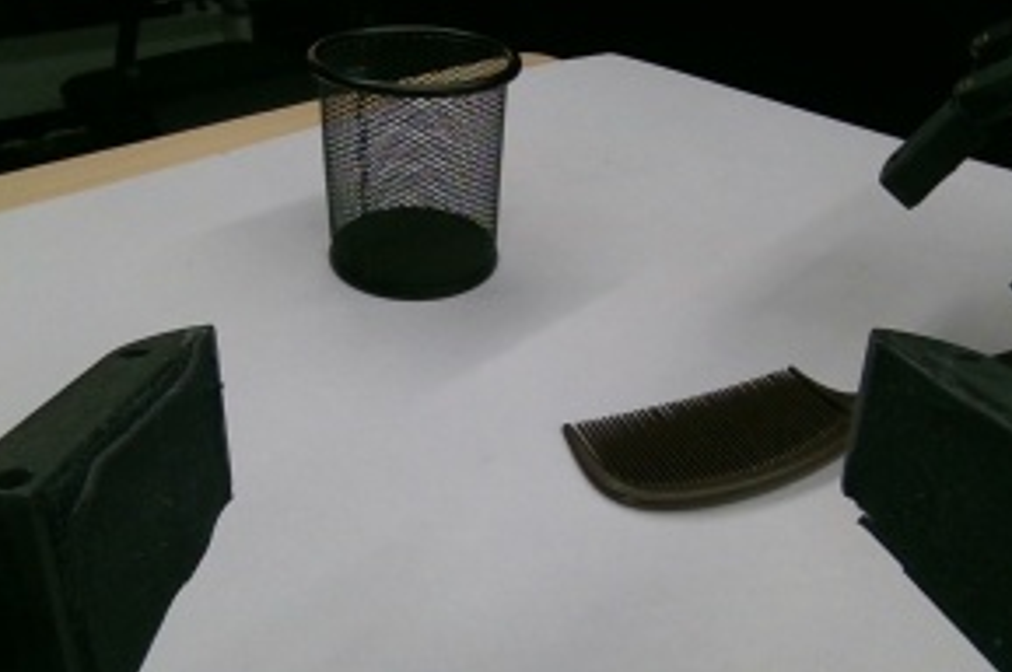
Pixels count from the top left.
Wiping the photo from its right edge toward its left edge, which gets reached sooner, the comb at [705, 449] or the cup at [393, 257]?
The comb
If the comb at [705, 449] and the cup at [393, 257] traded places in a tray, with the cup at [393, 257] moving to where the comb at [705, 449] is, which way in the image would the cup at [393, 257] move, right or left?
Right
